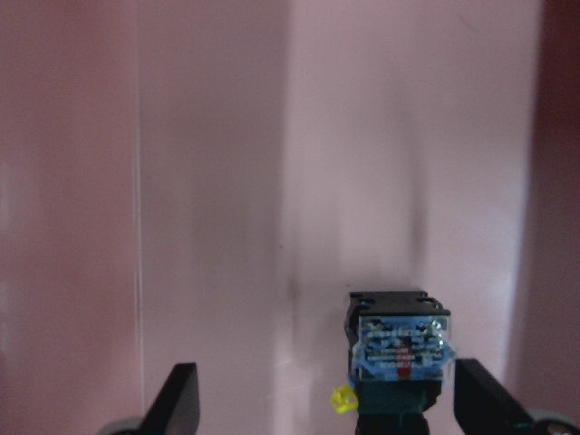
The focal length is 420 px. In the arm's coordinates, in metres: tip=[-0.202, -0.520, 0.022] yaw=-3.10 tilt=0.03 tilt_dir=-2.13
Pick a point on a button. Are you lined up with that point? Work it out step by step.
Button: at (399, 348)
Where the gripper would land: (320, 353)
Error right in the picture ≈ 0.026 m
Error up in the picture ≈ 0.013 m
Picture right, in the arm's axes = (cos(yaw), sin(yaw)) = (cos(-3.10), sin(-3.10)) = (-0.999, -0.042)
Picture up, in the arm's axes = (-sin(yaw), cos(yaw)) = (0.042, -0.999)
Move = error right × picture right + error up × picture up = 0.026 × (-0.999, -0.042) + 0.013 × (0.042, -0.999) = (-0.025, -0.014) m
Goal = tip + move = (-0.202, -0.520) + (-0.025, -0.014) = (-0.227, -0.534) m
Length of the move = √((-0.025)² + (-0.014)²) = 0.029 m
Lined up (within 0.02 m)? 0.029 ≥ 0.02, so no
